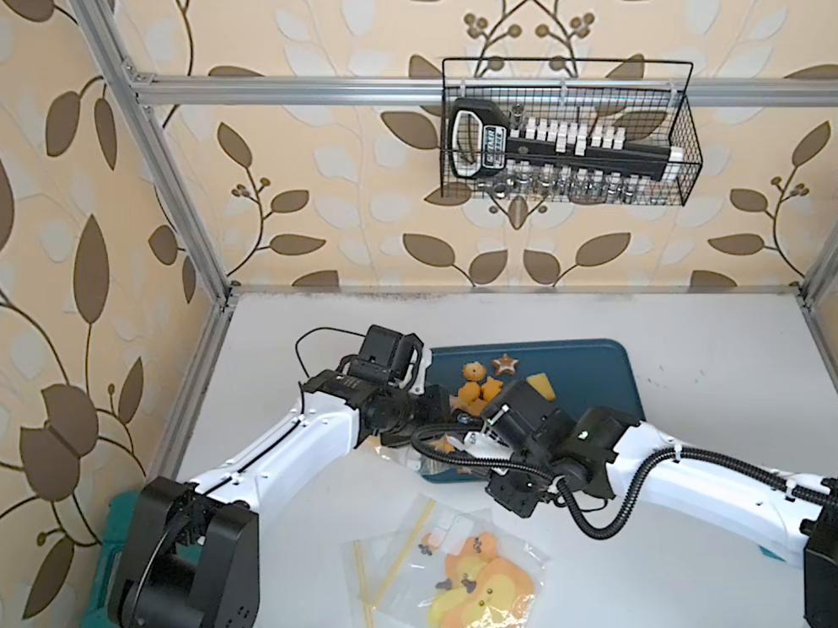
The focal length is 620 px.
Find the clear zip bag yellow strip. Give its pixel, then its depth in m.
(397, 571), 0.885 m
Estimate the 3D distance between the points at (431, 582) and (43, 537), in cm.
50.3
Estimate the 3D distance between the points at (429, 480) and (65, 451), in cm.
49.9
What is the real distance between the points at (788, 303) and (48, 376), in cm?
124.1
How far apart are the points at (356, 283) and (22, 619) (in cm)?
75.3
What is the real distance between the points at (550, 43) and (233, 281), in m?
0.772
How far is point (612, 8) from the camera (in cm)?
85.4
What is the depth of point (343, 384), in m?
0.658
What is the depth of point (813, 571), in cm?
44.9
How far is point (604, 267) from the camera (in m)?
1.217
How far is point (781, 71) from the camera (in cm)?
92.5
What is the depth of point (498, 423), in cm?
66.5
